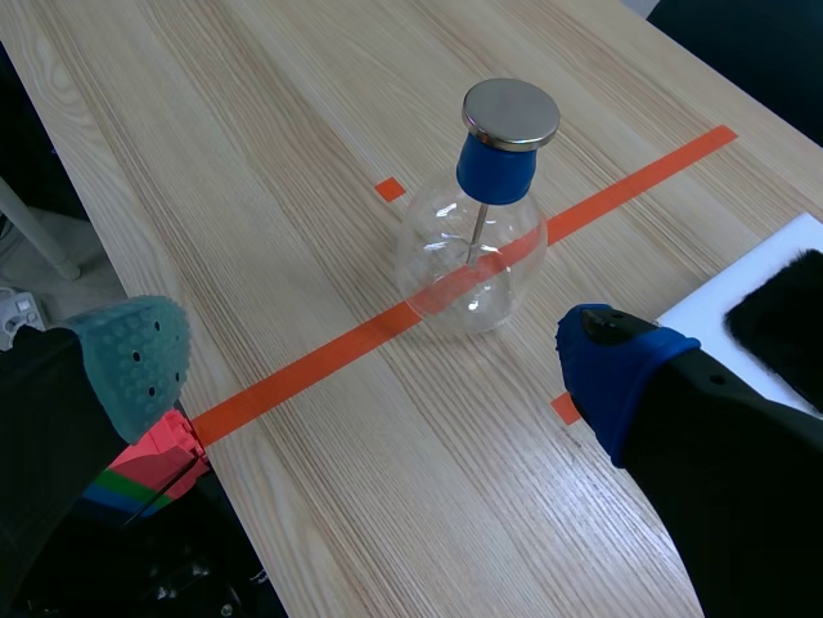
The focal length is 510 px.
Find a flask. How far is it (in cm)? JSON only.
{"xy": [472, 232], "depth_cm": 27.6}
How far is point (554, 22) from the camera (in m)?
0.538
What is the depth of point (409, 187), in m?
0.409
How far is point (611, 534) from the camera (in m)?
0.294
